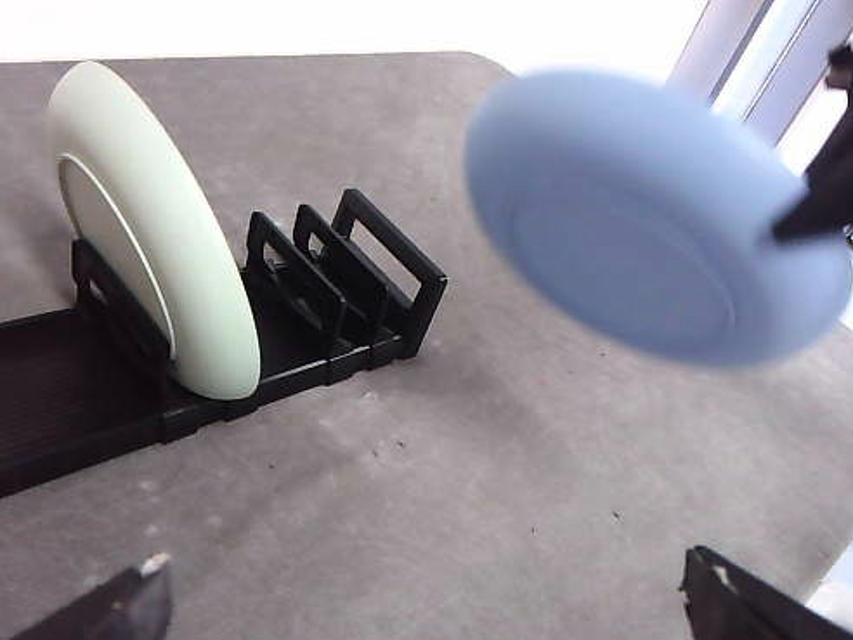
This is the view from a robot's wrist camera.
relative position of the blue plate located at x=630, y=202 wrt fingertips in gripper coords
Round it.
9 cm right / 2 cm up / 27 cm forward
